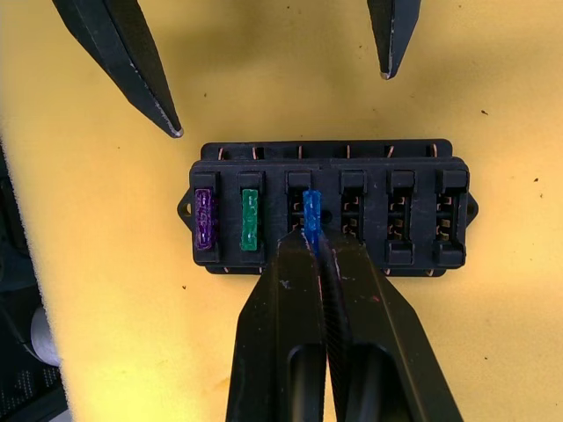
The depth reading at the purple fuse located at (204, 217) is 0.113 m.
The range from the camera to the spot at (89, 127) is 0.134 m.
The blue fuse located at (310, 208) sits 0.108 m from the camera.
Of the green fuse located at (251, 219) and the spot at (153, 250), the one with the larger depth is the spot at (153, 250).
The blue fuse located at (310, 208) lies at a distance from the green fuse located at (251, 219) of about 0.020 m.
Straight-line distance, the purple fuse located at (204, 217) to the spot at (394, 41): 0.079 m.
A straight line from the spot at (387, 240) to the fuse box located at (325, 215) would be 0.022 m long.
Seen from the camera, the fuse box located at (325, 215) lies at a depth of 0.111 m.
